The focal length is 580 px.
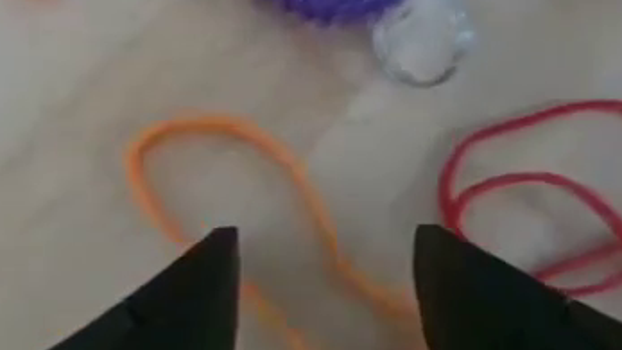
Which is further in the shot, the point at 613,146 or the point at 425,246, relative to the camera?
the point at 613,146

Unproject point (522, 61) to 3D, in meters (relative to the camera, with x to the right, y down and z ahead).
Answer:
(0.049, -0.026, 0.137)

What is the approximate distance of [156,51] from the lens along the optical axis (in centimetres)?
12.8

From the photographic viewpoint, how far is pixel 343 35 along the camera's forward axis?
13.3 cm

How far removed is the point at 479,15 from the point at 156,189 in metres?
0.084

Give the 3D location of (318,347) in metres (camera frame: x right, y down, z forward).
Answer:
(0.001, 0.035, 0.120)

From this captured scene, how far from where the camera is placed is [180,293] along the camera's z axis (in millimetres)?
76

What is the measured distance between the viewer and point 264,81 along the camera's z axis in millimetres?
129

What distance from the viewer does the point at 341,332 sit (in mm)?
121

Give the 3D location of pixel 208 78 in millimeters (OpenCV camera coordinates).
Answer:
(-23, -21, 128)

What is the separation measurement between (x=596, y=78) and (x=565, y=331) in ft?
0.289

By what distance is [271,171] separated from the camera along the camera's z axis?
0.126 metres

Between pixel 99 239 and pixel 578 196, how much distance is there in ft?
0.341

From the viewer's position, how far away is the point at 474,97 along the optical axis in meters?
0.134

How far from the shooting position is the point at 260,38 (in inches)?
5.16

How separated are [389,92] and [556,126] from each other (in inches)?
1.53

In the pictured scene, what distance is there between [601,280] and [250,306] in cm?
7.6

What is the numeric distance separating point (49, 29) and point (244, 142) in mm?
50

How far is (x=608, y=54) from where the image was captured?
140 millimetres

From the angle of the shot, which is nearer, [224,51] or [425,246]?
[425,246]

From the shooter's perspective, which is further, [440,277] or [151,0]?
[151,0]
